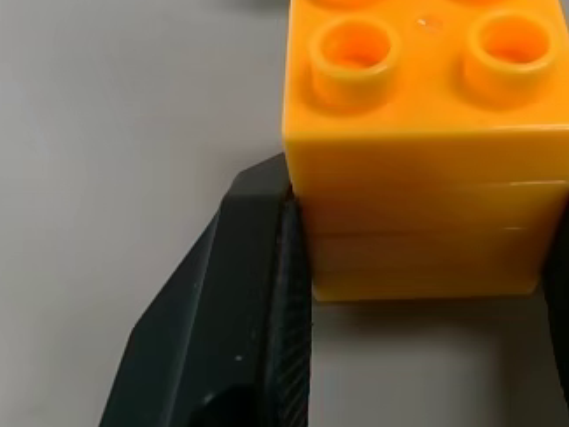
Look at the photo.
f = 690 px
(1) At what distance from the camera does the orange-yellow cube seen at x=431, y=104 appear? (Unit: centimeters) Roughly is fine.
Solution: 7
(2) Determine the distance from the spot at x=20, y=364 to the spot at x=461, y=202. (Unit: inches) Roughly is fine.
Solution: 2
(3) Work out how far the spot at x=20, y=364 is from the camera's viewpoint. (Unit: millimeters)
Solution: 87
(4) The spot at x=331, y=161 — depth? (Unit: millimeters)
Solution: 73
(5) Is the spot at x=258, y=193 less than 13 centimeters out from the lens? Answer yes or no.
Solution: Yes
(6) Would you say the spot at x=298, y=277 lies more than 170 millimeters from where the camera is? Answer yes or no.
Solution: No
